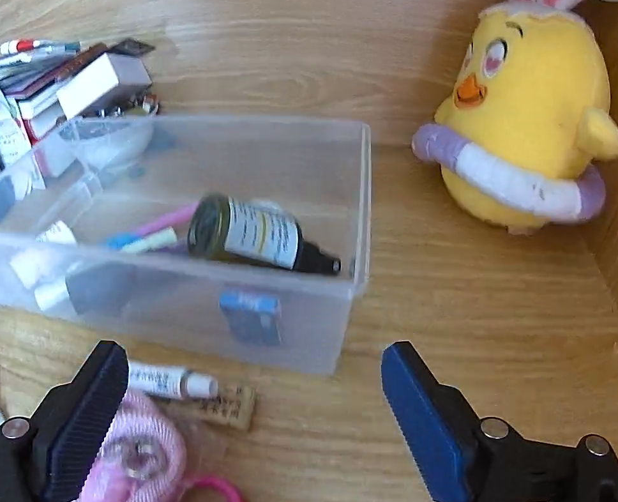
Operator: the spot at pixel x=38, y=242 vs the spot at pixel x=437, y=447, which is further away
Reply in plain English.
Robot: My answer is the spot at pixel x=38, y=242.
Operator: Guess how far the spot at pixel x=504, y=340 is from the lens. In inches, please. Reply in plain English.
Robot: 8.6 inches or so.
Operator: camera to the spot at pixel x=203, y=48 distance pls
In inches, please. Reply in plain English.
Robot: 13.7 inches or so.
Operator: Let me check the distance from the spot at pixel x=191, y=501 to the spot at pixel x=224, y=444. In inches, please. Reply in plain English.
Robot: I get 1.3 inches.
Operator: What depth does the camera see the spot at pixel x=528, y=424 at? In inches, please. Reply in plain English.
Robot: About 6.9 inches.
